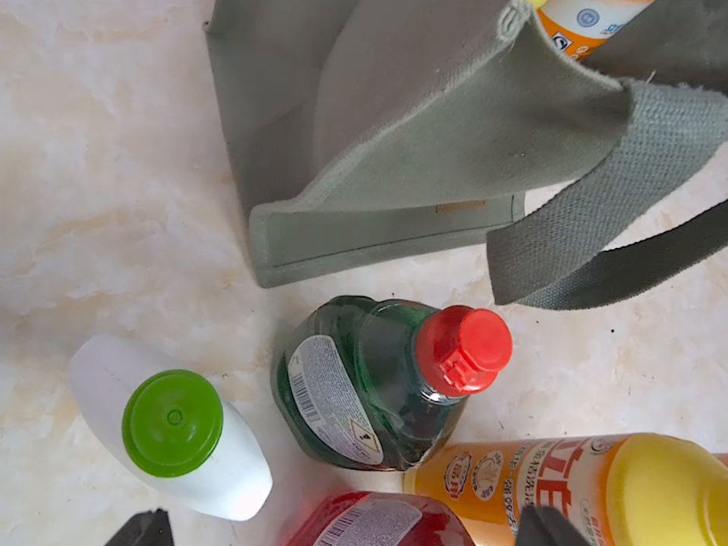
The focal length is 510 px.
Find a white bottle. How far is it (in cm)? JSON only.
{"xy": [158, 414], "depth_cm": 14.3}
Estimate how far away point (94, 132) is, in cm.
36.0
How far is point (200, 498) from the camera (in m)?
0.176
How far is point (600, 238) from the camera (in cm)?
18.8
